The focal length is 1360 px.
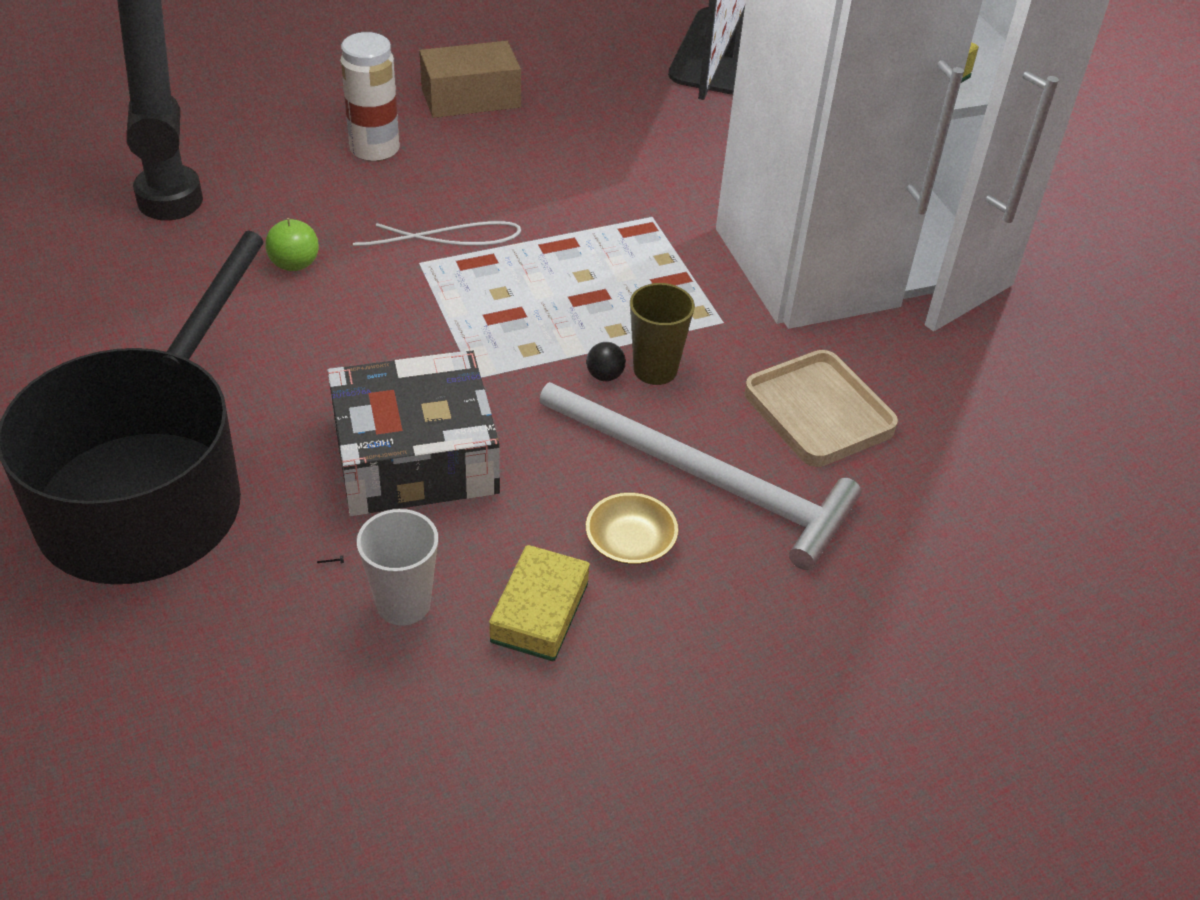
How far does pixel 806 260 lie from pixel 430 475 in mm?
480

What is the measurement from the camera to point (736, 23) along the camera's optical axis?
182.0 centimetres

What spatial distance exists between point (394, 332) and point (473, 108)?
1.487 feet

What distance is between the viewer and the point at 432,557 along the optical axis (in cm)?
117.7

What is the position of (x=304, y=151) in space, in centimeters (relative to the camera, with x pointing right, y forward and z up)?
(-37.9, 174.2, 38.3)

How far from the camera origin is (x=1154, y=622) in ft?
4.17

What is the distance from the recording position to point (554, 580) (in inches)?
48.56

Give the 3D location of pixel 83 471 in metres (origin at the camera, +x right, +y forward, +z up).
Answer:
(-0.508, 1.336, -0.021)

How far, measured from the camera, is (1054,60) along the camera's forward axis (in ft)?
4.44

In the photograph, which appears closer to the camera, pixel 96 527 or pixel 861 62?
pixel 96 527

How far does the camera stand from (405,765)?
3.710 ft

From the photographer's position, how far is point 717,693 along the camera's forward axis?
1.20 metres

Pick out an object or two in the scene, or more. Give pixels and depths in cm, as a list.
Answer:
- jar [370, 96]: 165.9 cm

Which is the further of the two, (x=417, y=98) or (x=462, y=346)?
(x=417, y=98)

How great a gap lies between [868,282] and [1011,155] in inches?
8.15

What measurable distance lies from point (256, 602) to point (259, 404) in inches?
10.30

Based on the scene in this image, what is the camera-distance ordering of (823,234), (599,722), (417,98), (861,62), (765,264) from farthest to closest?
(417,98) → (765,264) → (823,234) → (861,62) → (599,722)

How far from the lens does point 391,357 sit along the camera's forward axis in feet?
4.85
